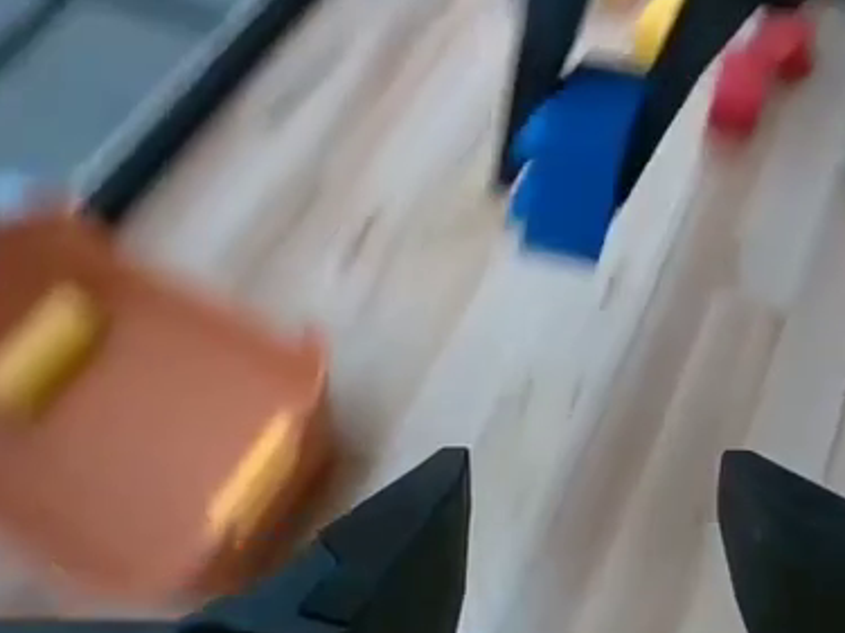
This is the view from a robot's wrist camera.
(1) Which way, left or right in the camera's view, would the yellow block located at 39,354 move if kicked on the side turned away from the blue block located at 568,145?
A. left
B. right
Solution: B
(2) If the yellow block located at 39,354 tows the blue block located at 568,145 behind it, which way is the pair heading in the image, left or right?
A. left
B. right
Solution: A
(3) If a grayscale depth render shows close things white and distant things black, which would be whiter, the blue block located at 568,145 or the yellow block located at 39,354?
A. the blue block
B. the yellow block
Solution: A
